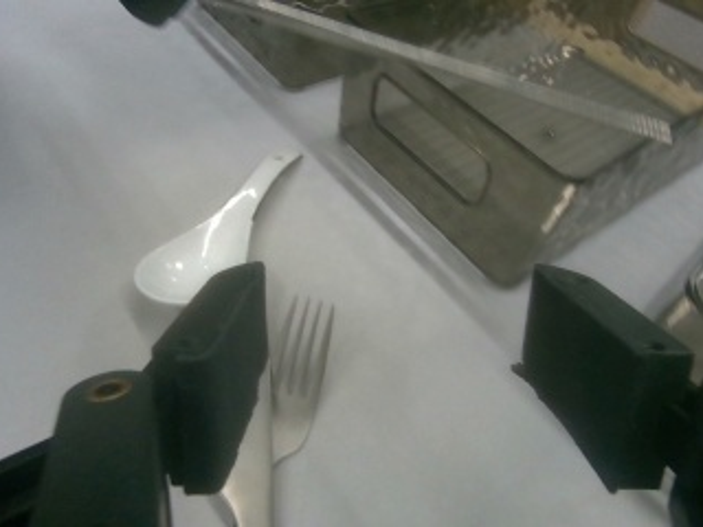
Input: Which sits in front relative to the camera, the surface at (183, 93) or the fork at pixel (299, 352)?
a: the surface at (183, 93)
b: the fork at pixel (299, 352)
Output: b
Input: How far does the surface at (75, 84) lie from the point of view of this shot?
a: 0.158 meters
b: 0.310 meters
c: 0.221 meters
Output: b
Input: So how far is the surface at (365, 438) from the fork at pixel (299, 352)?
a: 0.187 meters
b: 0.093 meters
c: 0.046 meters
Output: c
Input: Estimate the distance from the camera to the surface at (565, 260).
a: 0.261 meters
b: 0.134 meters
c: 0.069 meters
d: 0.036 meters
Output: a
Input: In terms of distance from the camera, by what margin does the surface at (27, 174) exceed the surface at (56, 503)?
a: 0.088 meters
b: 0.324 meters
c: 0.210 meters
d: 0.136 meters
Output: c
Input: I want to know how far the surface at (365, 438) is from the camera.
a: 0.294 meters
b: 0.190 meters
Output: b
